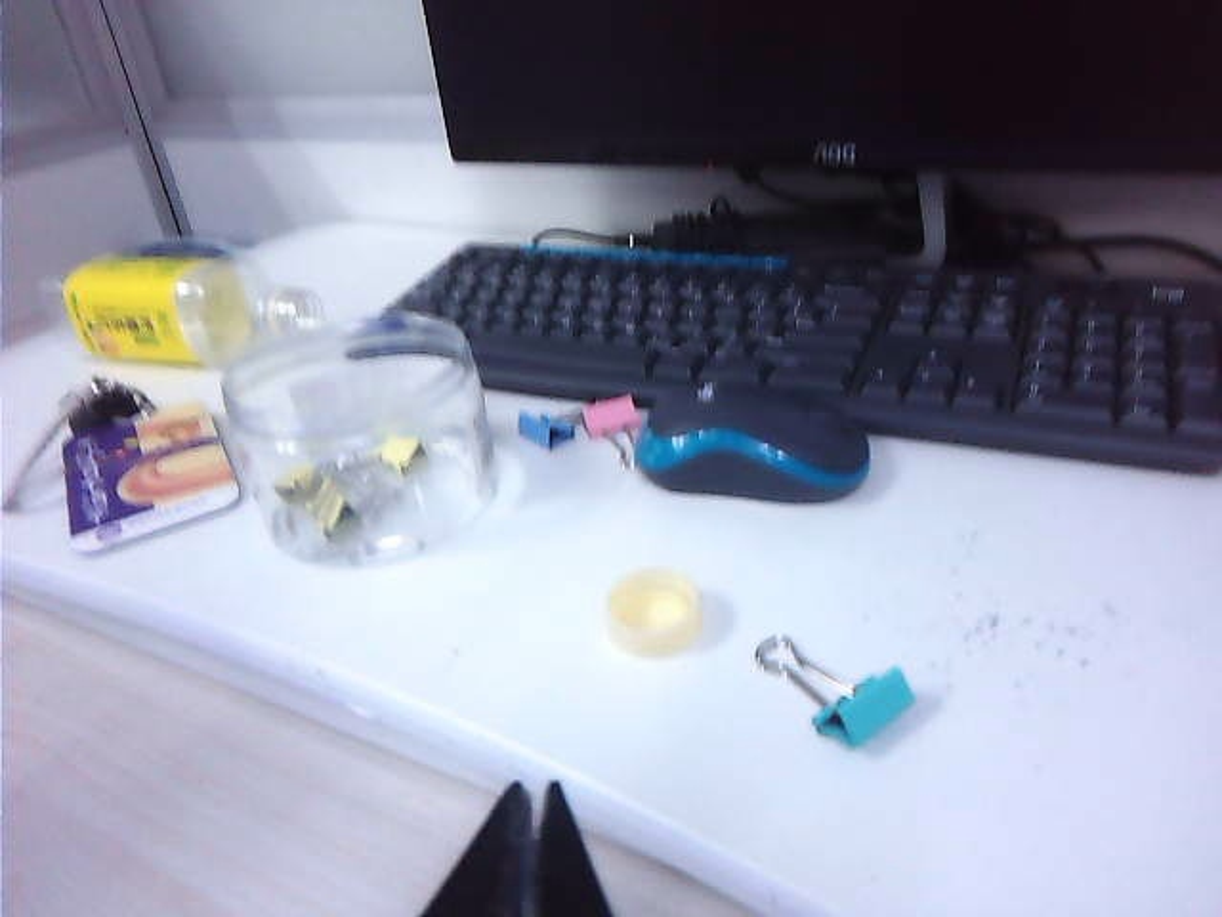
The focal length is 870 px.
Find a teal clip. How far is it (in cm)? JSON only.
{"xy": [871, 705], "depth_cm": 24.4}
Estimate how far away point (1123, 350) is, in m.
0.38
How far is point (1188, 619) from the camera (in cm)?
27.6
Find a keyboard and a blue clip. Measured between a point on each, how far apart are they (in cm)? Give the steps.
Keyboard: pixel (1096, 371), depth ≈ 37.1 cm
Blue clip: pixel (545, 430), depth ≈ 40.6 cm
Gap across the image ≈ 23.9 cm
Depth gap = 40.6 - 37.1 = 3.5 cm
Straight-line distance = √(gap across the image² + depth gap²) = √(23.9² + 3.5²) = 24.2 cm
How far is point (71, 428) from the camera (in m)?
0.45
